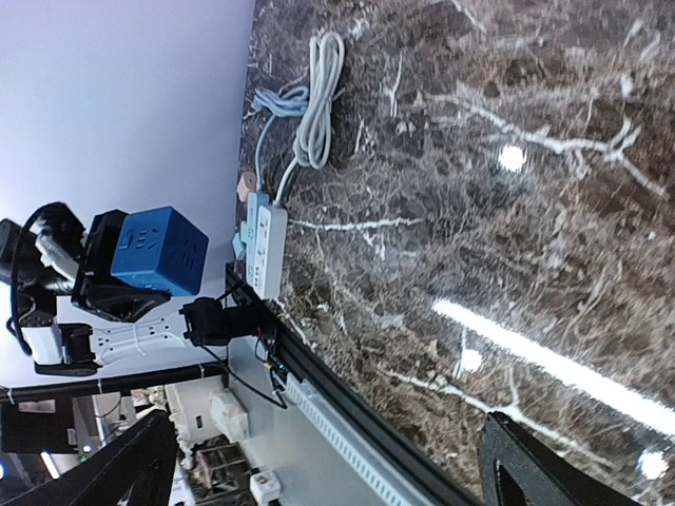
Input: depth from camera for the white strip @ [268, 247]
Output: 58.1 cm.
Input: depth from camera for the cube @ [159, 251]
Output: 26.4 cm.
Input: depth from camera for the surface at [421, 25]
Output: 30.9 cm.
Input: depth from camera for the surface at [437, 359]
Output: 33.4 cm.
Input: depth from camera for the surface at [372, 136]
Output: 39.1 cm.
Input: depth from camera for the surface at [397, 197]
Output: 36.9 cm.
